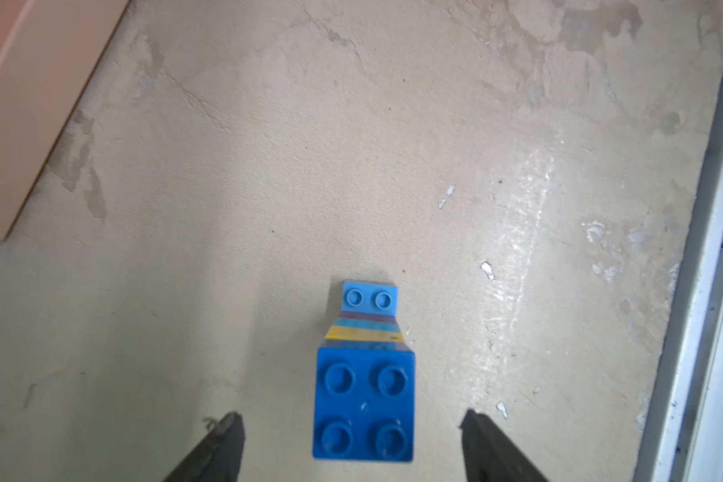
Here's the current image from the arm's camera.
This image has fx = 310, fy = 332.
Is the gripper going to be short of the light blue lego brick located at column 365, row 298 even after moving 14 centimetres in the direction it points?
no
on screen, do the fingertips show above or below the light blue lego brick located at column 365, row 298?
below
